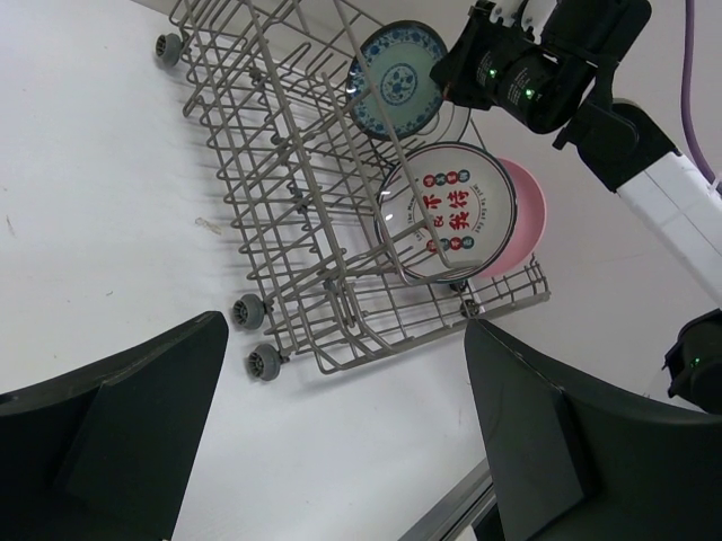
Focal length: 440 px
From the spot at pixel (186, 27), how far is the rack at pixel (293, 192)?
around 22.3 cm
From the spot at pixel (476, 219), how far is the spot at pixel (60, 186)?
around 47.7 cm
From the spot at pixel (397, 179), how far is the spot at pixel (520, 195)?
around 20.4 cm
From the spot at pixel (676, 80), how far is the spot at pixel (632, 149)?
around 49.9 cm
Out of the spot at pixel (632, 149) and the spot at pixel (186, 27), which is closer in?
the spot at pixel (632, 149)
